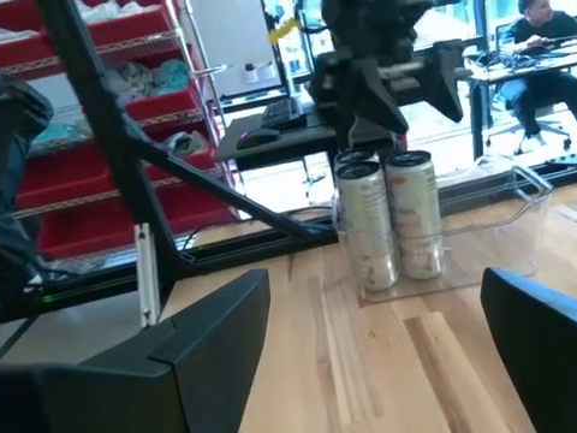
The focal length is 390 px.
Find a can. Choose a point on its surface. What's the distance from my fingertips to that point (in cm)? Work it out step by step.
Where the fingertips would meet: pixel (381, 283), depth ≈ 10.9 cm
Can: pixel (415, 208), depth ≈ 44.3 cm
Forward = object depth − fingertip depth = 44.3 − 10.9 = 33.4 cm
Right of the fingertips ≈ 7.0 cm
Down from the fingertips ≈ -2.8 cm
Straight-line distance = √(forward² + right² + down²) = √(33.4² + 7.0² + (-2.8)²) = 34.2 cm
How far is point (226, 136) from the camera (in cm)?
130.2
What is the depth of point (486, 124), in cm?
296.4
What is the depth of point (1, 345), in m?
2.30
